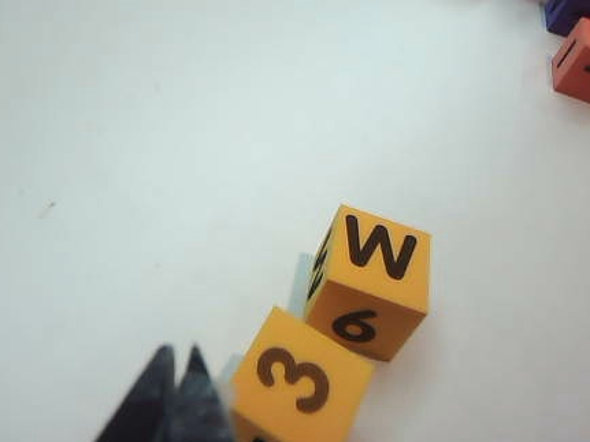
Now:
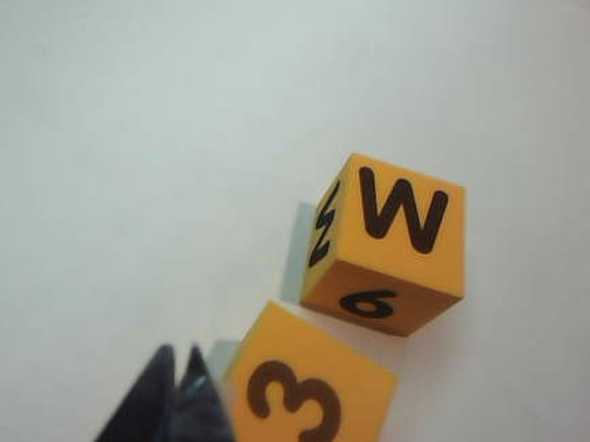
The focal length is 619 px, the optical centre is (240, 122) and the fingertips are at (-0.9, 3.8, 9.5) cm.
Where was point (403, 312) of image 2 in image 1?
[383, 335]
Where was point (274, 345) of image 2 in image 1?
[278, 337]
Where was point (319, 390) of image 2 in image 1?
[312, 371]
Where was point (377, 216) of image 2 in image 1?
[359, 250]
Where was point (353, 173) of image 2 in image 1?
[341, 219]
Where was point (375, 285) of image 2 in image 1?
[359, 305]
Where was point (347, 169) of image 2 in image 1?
[336, 217]
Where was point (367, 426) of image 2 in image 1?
[349, 400]
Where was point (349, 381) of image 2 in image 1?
[335, 366]
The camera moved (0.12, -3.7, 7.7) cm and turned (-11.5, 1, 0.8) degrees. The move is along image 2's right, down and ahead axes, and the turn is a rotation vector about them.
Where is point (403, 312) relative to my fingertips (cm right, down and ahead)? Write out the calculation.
In image 1: (383, 335)
Lens distortion: small
Without the rotation = (383, 335) rotated by (11.5, -1, -0.8) degrees = (367, 201)
Shift in y = 201 - 312 = -111 px
Pixels from centre = 201 - 122 = 79 px
Depth = (focal length × move down - pixels from centre × move ahead) / shift = (619 × (-3.7) - 79 × 7.7) / (-111) = (-2290.3 - 608.3) / (-111) = -2898.6 / (-111) = 26.1 cm
Right of the camera = (x - centre x) × depth / focal length = (403 - 240) × 26.1 / 619 = 6.9 cm
Down from the camera = (y - centre y) × depth / focal length = (312 - 122) × 26.1 / 619 = 8.0 cm
Offset = (right, down, depth) - fingertips = (6.9, 8.0, 26.1) - (-0.9, 3.8, 9.5) = (7.8, 4.2, 16.6) cm
If I closed now, would that point be between the fingertips? no
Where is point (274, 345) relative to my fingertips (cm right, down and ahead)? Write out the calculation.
In image 1: (278, 337)
Lens distortion: small
Without the rotation = (278, 337) rotated by (11.5, -1, -0.8) degrees = (268, 205)
Shift in y = 205 - 345 = -140 px
Pixels from centre = 205 - 122 = 83 px
Depth = (focal length × move down - pixels from centre × move ahead) / shift = (619 × (-3.7) - 83 × 7.7) / (-140) = (-2290.3 - 639.1) / (-140) = -2929.4 / (-140) = 20.9 cm
Right of the camera = (x - centre x) × depth / focal length = (274 - 240) × 20.9 / 619 = 1.1 cm
Down from the camera = (y - centre y) × depth / focal length = (345 - 122) × 20.9 / 619 = 7.5 cm
Offset = (right, down, depth) - fingertips = (1.1, 7.5, 20.9) - (-0.9, 3.8, 9.5) = (2.0, 3.7, 11.4) cm
If I closed now, would that point be between the fingertips? no
